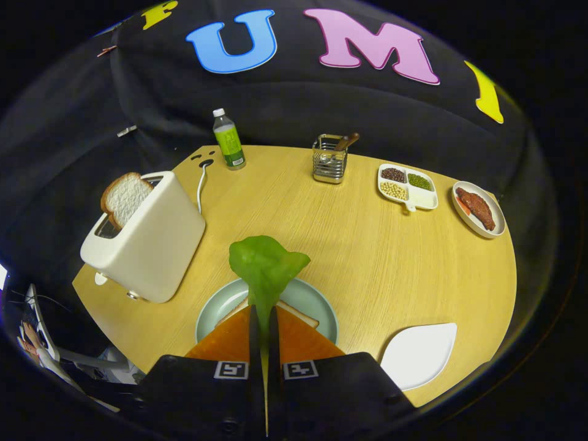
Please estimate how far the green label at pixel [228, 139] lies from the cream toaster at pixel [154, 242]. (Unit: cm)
38.2
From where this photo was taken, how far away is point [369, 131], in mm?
542
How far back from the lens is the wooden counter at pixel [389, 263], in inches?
12.8
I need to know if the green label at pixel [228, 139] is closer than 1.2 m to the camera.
Yes.
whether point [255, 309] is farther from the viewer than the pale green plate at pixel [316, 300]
No.
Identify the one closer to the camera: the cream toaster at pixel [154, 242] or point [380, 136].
cream toaster at pixel [154, 242]
